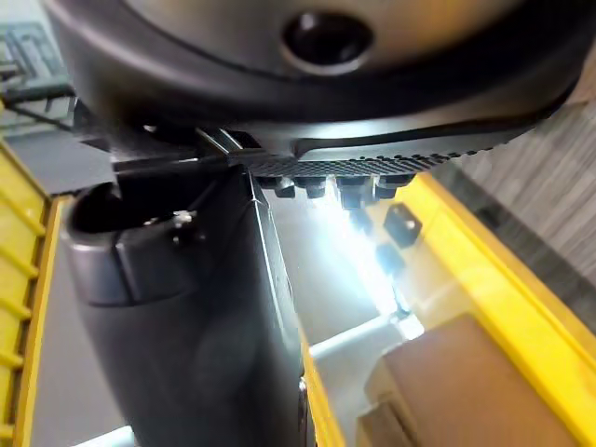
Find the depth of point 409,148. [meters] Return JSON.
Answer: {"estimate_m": 0.068}
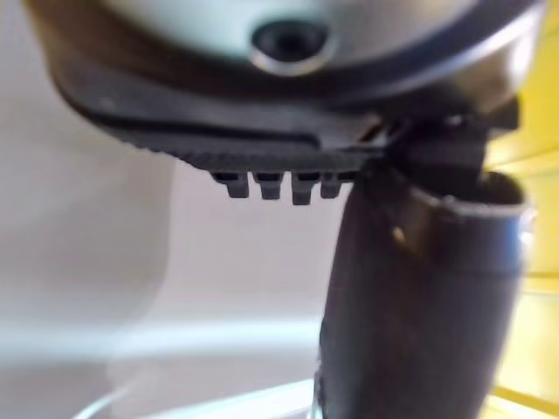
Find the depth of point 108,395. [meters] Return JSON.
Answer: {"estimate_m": 0.152}
